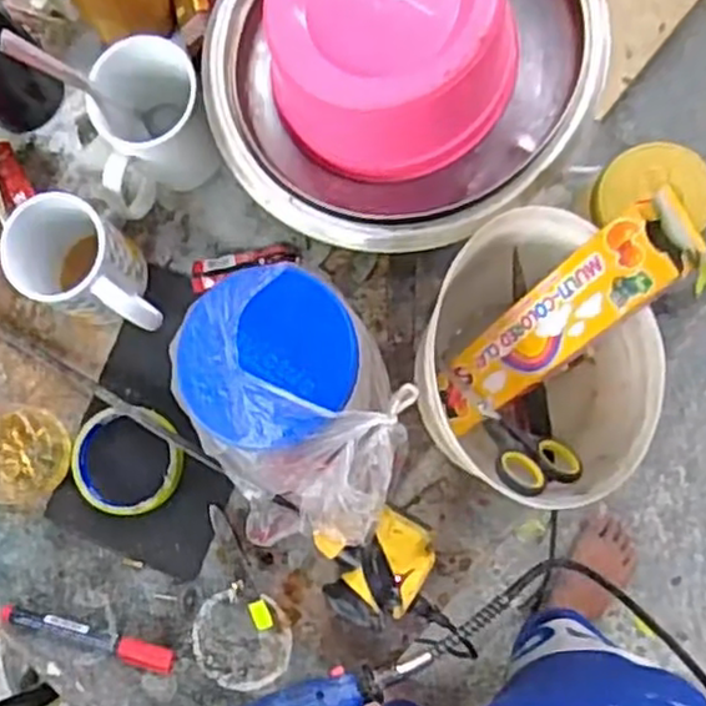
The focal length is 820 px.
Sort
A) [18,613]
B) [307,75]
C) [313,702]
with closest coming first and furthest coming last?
1. [307,75]
2. [313,702]
3. [18,613]

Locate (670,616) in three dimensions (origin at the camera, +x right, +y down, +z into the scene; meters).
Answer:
(0.484, 0.406, 1.269)

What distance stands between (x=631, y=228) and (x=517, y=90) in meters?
0.154

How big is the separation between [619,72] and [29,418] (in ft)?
3.718

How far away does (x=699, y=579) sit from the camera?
128.8 cm

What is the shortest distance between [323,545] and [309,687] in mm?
105

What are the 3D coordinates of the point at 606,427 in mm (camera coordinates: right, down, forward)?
(184, 56, 614)

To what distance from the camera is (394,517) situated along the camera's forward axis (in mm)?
582

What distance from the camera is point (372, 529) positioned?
57.6 cm

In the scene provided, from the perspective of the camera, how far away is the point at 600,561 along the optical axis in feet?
4.265

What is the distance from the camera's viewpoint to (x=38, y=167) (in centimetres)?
69.8

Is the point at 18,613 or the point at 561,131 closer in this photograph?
the point at 561,131

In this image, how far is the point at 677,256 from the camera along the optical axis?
456 mm

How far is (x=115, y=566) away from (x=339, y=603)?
19.3cm

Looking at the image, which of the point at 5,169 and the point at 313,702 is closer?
the point at 313,702

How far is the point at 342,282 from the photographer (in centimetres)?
66.0

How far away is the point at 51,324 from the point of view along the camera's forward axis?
67.8cm

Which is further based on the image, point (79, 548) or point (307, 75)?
point (79, 548)

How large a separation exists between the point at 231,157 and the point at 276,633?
35.5 centimetres

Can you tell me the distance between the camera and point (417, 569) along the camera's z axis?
1.903 ft

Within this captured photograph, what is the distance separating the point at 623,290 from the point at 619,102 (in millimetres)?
1017

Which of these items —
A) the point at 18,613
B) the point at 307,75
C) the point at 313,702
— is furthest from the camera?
the point at 18,613

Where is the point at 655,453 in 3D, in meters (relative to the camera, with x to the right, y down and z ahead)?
(0.486, 0.165, 1.360)
